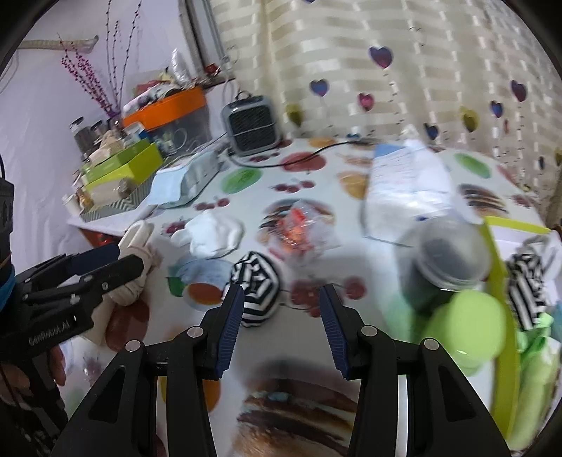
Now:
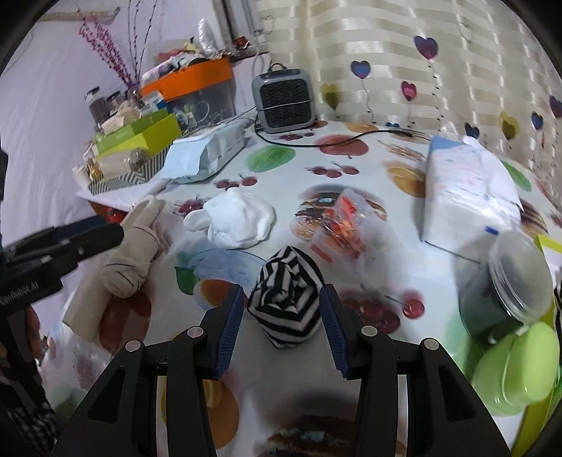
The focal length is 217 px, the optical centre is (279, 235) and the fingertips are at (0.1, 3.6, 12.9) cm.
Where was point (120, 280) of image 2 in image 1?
[124, 290]
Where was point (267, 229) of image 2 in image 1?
[236, 240]
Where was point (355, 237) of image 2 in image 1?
[303, 239]
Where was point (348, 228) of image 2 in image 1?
[297, 232]
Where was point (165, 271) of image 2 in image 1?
[158, 281]
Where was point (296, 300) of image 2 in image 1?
[256, 289]
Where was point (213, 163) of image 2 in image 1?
[192, 189]
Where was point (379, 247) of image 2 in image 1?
[323, 245]
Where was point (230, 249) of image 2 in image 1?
[208, 258]
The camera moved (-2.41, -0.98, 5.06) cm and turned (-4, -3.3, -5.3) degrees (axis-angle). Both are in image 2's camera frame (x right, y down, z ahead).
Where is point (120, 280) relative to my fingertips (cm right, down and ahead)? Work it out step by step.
Same point in image 1: (124, 290)
Lens distortion: significant, but it mostly cancels in the depth
Without the rotation = (124, 290) rotated by (4, 3.3, 5.3) degrees = (140, 259)
Shift in y = 259 − 280 = -21 px
Pixels from centre = 259 − 235 = 24 px
Depth = (focal length × move down − pixels from centre × move ahead) / shift = (217 × (-0.98) − 24 × 5.06) / (-21) = (-212.66 − 121.44) / (-21) = -334.1 / (-21) = 15.9 cm
Right of the camera ≈ -14.8 cm
Down from the camera ≈ 4.1 cm
From the fingertips = (right, down, depth) − fingertips = (-14.8, 4.1, 15.9) − (0.1, 3.6, 12.9) = (-14.9, 0.5, 3.0) cm
Between the fingers? no
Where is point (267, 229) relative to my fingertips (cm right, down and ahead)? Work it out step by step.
Same point in image 1: (236, 240)
Lens distortion: small
Without the rotation = (236, 240) rotated by (4, 3.3, 5.3) degrees = (249, 221)
Shift in x = 249 − 267 = -18 px
Pixels from centre = 249 − 279 = -30 px
Depth = (focal length × move right − pixels from centre × move ahead) / shift = (217 × (-2.41) − (-30) × 5.06) / (-18) = (-522.97 − (-151.8)) / (-18) = -371.17 / (-18) = 20.6 cm
Right of the camera = (x − centre x) × depth / focal length = (267 − 279) × 20.6 / 217 = -1.1 cm
Down from the camera = (y − centre y) × depth / focal length = (229 − 235) × 20.6 / 217 = -0.6 cm
From the fingertips = (right, down, depth) − fingertips = (-1.1, -0.6, 20.6) − (0.1, 3.6, 12.9) = (-1.2, -4.2, 7.7) cm
Between the fingers? no
